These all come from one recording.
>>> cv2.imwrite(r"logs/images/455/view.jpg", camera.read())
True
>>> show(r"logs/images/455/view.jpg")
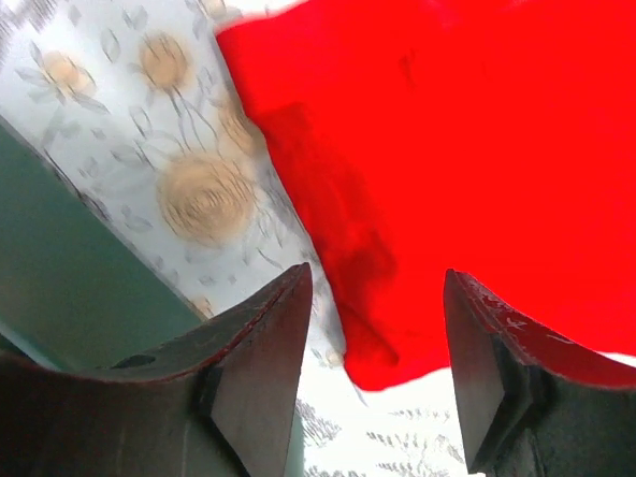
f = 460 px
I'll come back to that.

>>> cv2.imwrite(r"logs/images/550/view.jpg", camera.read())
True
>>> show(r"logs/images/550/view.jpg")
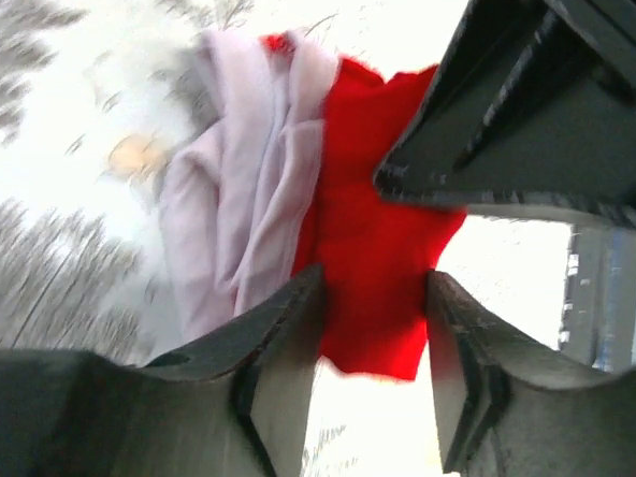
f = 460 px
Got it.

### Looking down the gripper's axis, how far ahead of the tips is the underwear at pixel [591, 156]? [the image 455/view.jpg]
6.6 centimetres.

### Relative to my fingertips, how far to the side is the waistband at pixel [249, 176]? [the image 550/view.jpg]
Left 4.2 centimetres.

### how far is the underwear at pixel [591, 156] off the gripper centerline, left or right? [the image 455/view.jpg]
Right 9.0 centimetres.

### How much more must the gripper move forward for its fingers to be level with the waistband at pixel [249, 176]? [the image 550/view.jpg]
2.8 centimetres.

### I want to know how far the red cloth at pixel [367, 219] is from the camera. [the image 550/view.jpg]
14.9 centimetres.

